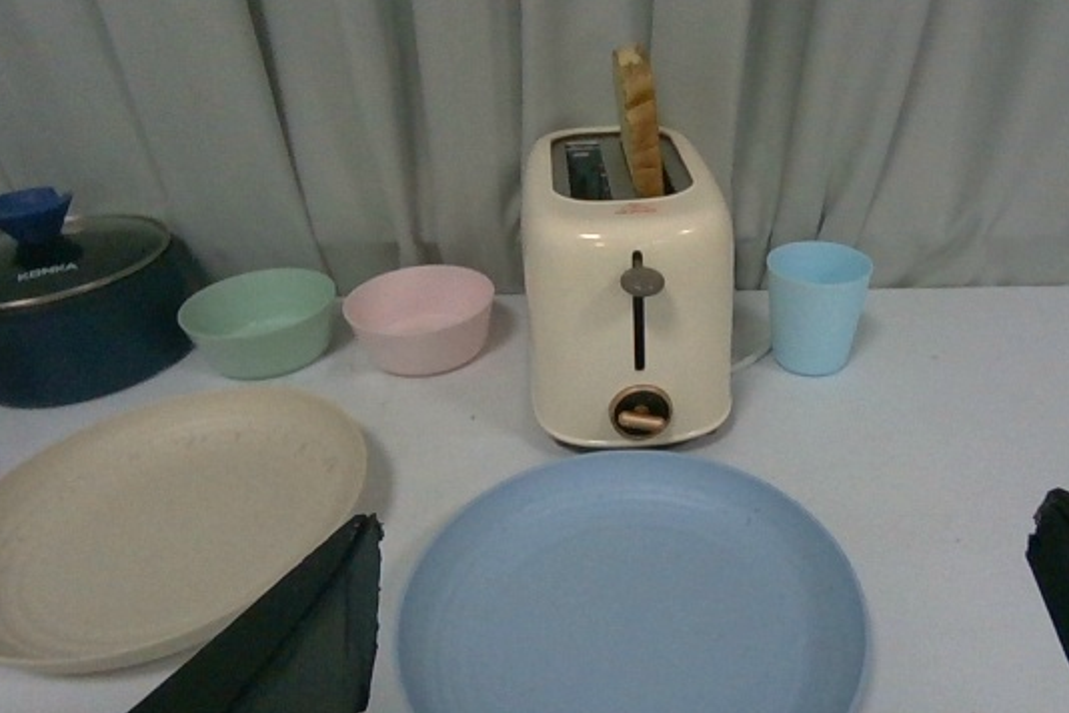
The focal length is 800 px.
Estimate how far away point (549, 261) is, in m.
0.460
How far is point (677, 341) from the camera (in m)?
0.476
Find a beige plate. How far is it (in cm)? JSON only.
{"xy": [121, 545], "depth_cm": 45.1}
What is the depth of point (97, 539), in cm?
45.3
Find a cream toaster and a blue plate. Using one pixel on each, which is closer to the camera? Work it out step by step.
Cream toaster: at (629, 271), depth ≈ 44.2 cm
Blue plate: at (633, 629), depth ≈ 39.3 cm
Compare the depths: 39.3 < 44.2
Closer to the camera: blue plate
